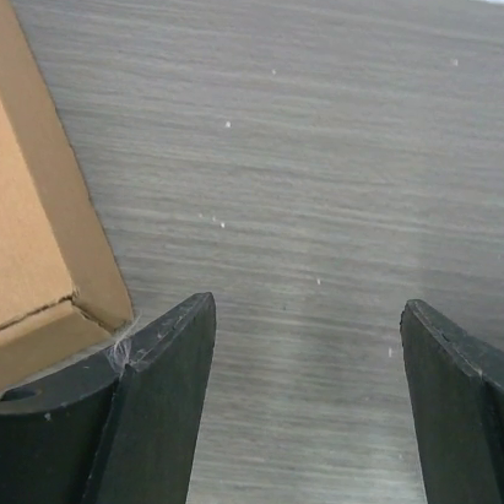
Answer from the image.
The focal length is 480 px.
hand lateral shift for the box at pixel 22,288	Left 4.7 inches
fingertips to the box at pixel 22,288 along approach axis	1.2 inches
